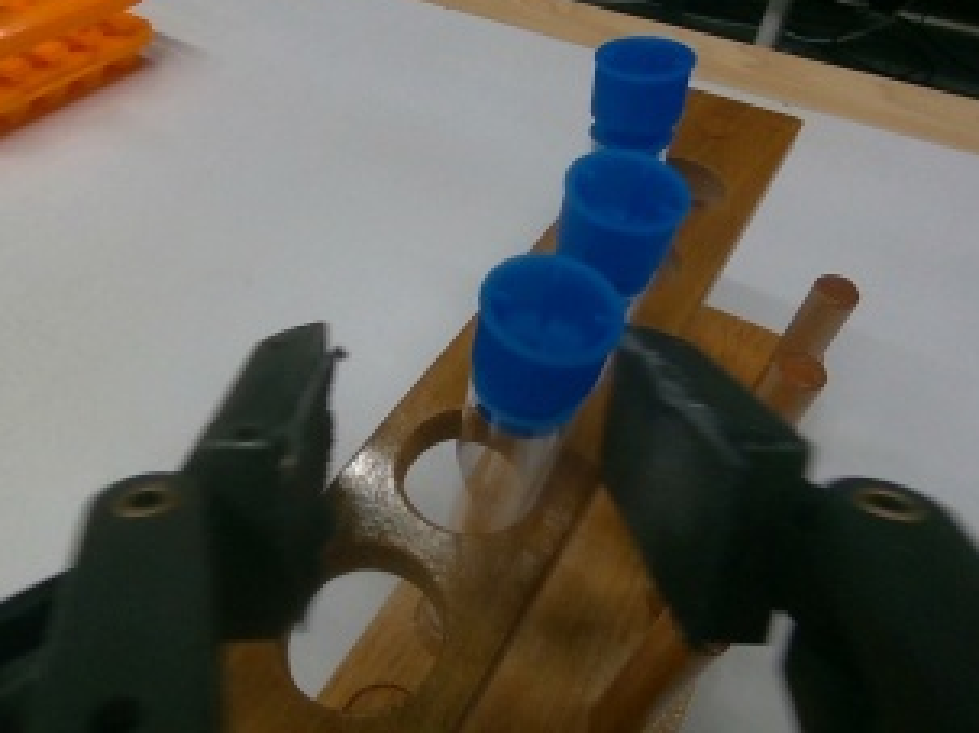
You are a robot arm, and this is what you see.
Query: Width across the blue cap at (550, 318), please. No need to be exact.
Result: Roughly 12 mm.
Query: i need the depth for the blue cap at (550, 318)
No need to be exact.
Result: About 69 mm from the camera.
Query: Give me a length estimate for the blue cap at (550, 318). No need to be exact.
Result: It's 18 mm long.
